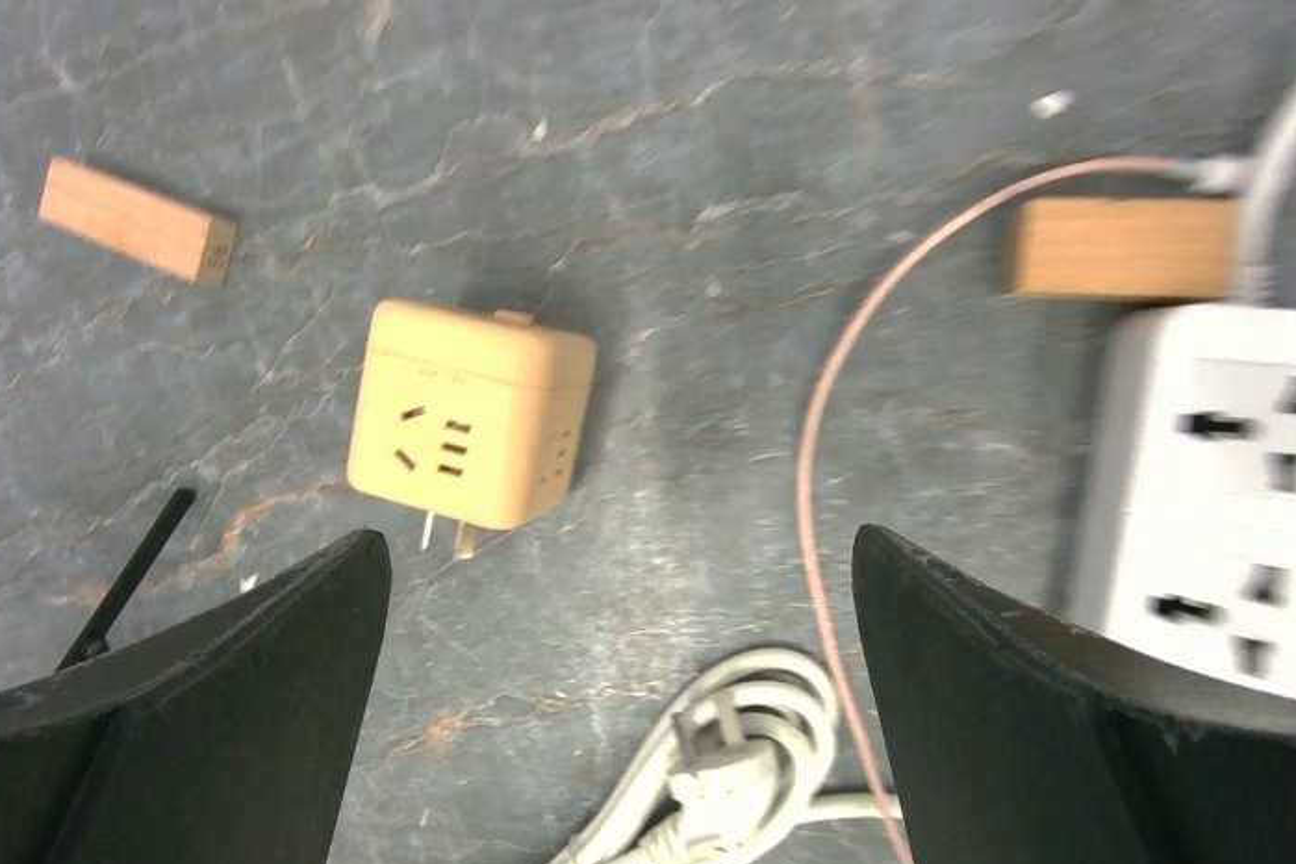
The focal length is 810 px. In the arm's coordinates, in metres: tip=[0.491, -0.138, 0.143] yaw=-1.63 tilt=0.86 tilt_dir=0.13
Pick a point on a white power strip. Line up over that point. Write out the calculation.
White power strip: at (1241, 384)
Going straight down, the gripper lands at: (701, 487)
Gap right in the image ≈ 0.143 m
Gap up in the image ≈ 0.031 m
Image right, in the arm's axes = (cos(yaw), sin(yaw)) = (cos(-1.63), sin(-1.63)) = (-0.059, -0.998)
Image up, in the arm's axes = (-sin(yaw), cos(yaw)) = (0.998, -0.059)
Move = gap right × image right + gap up × image up = 0.143 × (-0.059, -0.998) + 0.031 × (0.998, -0.059) = (0.023, -0.145) m
Goal = tip + move = (0.491, -0.138) + (0.023, -0.145) = (0.514, -0.283) m
Length of the move = √(0.023² + (-0.145)²) = 0.147 m
Lined up before the move (within 0.02 m)? 0.147 ≥ 0.02, so no
